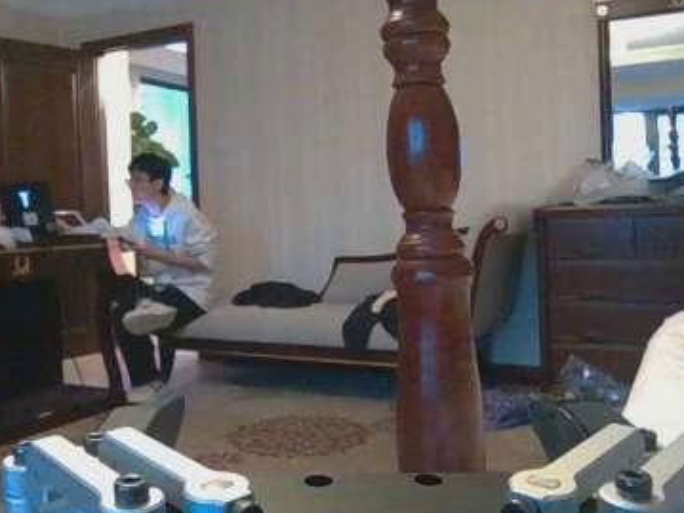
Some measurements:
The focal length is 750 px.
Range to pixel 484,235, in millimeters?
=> 3122 mm
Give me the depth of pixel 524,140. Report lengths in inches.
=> 148.1 in
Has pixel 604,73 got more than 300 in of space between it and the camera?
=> no
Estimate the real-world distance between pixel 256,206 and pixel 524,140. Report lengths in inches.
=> 63.7 in
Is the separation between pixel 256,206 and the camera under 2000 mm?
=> no
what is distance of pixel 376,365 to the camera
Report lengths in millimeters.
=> 3485 mm
